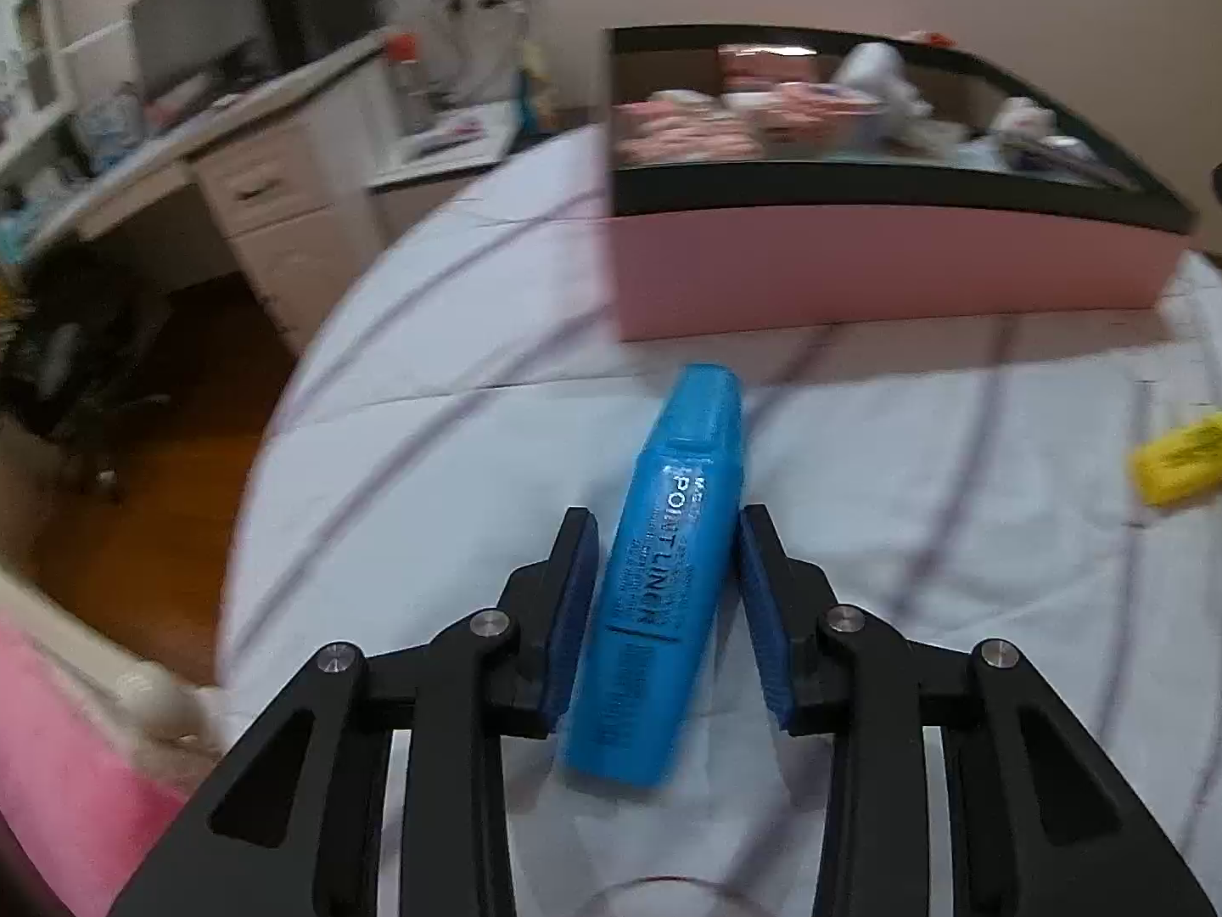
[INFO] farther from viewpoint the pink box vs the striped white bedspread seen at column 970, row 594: pink box
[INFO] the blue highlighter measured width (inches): 1
